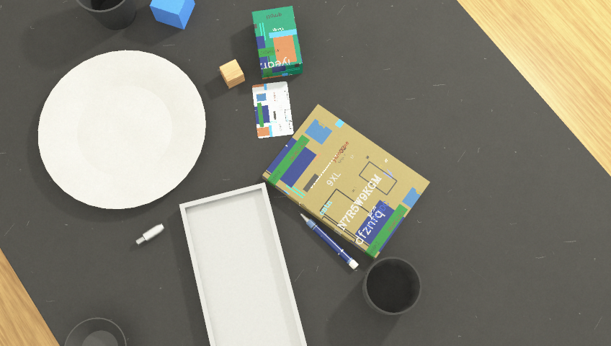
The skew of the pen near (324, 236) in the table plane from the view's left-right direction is 44°.
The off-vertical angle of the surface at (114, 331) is 38°.
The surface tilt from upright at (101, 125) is 90°.
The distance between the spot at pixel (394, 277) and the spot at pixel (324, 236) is 11.4 cm.
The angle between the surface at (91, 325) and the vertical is 37°.
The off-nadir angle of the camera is 15°.
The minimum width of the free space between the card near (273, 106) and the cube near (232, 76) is 1.4 cm.
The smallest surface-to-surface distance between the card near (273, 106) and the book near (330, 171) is 0.6 cm.
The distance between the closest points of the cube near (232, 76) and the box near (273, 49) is 2.6 cm.
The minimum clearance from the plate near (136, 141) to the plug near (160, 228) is 3.3 cm.
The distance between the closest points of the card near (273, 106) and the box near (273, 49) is 0.8 cm.
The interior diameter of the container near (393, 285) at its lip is 7.1 cm.
